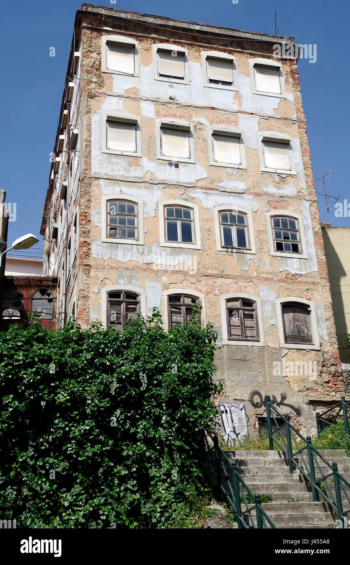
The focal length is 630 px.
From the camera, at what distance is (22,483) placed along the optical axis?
12.6m

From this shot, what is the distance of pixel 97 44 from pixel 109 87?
1993mm

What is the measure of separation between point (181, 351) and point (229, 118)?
39.8 ft

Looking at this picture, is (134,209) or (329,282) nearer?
(134,209)

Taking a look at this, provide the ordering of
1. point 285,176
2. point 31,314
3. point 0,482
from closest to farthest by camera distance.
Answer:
point 0,482 → point 31,314 → point 285,176

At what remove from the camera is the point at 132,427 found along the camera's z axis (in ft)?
45.6

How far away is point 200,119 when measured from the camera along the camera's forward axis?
23594 mm

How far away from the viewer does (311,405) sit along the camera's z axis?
20469 mm

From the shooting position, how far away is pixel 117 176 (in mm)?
21766

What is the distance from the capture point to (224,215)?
22328mm

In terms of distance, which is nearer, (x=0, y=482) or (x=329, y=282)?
(x=0, y=482)

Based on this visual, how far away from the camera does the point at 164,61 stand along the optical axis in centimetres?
2414

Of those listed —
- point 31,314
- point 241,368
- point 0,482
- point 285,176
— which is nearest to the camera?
point 0,482

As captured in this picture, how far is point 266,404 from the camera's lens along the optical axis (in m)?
17.7

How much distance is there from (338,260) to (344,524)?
15005 mm

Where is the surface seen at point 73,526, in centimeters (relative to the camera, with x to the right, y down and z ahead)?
(-198, 477, 1227)

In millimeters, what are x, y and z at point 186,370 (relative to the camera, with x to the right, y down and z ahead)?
(274, 2035, 14594)

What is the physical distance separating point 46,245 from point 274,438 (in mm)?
23108

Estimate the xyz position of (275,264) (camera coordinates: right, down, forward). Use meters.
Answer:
(3.49, -0.63, 21.95)

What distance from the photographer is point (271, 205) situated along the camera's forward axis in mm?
22922

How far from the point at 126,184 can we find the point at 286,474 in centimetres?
1149

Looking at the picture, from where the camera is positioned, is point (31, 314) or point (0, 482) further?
point (31, 314)

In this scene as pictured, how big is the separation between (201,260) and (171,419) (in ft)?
27.1
